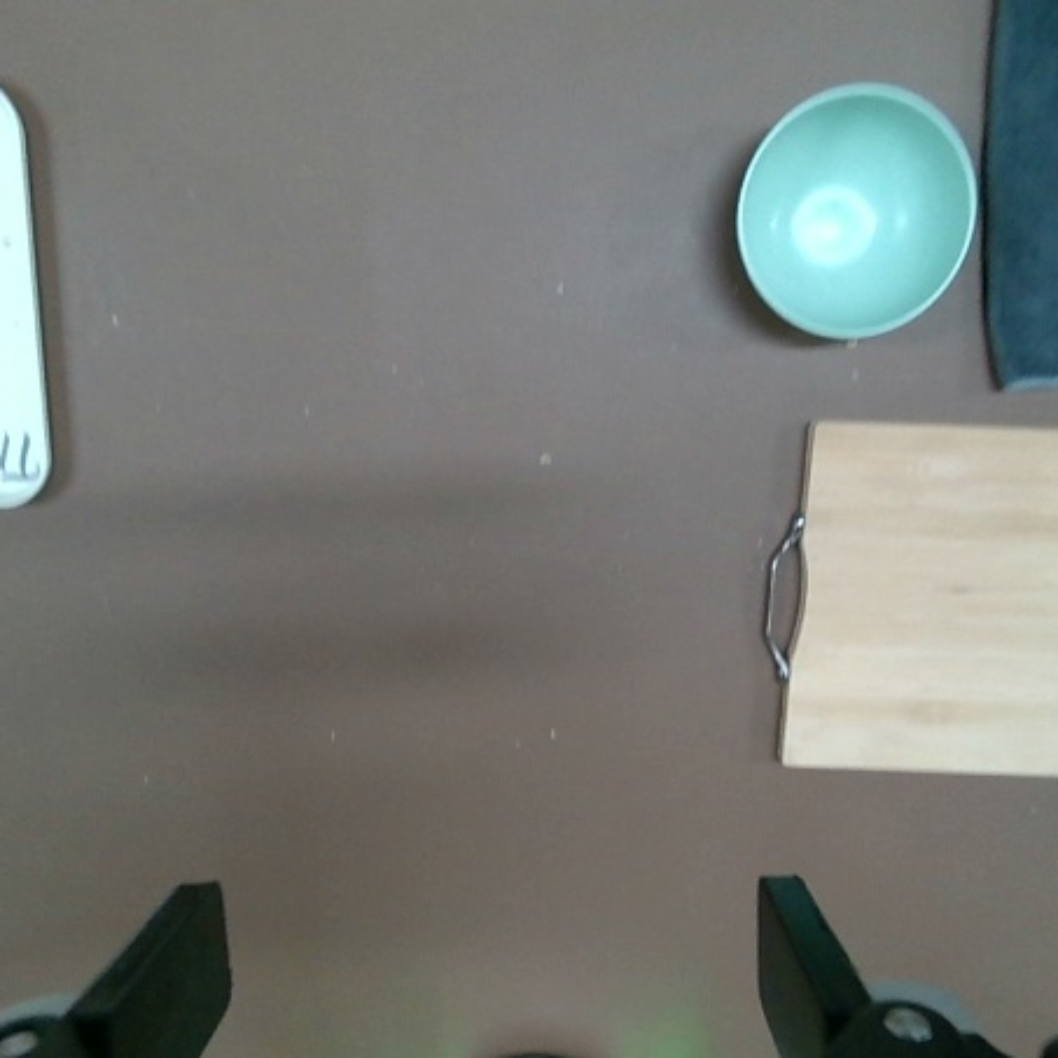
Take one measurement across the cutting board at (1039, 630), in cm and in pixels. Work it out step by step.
Real size ≈ 23.8 cm
Opposite edges: (1035, 773), (1047, 430)
Apparent size = √((1047 - 1035)² + (773 - 430)²) = 343 px
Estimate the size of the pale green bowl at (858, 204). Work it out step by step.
Real size ≈ 13.5 cm
Opposite edges: (857, 85), (857, 337)
Apparent size = 337 - 85 = 252 px
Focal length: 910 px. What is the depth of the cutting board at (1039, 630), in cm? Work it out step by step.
Distance = focal length · real size / apparent size = 910 · 23.8 / 343 = 63.1 cm
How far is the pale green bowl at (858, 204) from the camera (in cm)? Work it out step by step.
Distance = focal length · real size / apparent size = 910 · 13.5 / 252 = 48.8 cm
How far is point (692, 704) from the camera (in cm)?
63.3
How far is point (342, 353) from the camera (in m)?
0.584
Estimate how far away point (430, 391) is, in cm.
58.8
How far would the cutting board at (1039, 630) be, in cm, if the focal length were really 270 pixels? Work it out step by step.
Distance = focal length · real size / apparent size = 270 · 23.8 / 343 = 18.7 cm
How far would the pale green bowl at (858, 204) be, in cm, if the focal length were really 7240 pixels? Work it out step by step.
Distance = focal length · real size / apparent size = 7240 · 13.5 / 252 = 387.9 cm
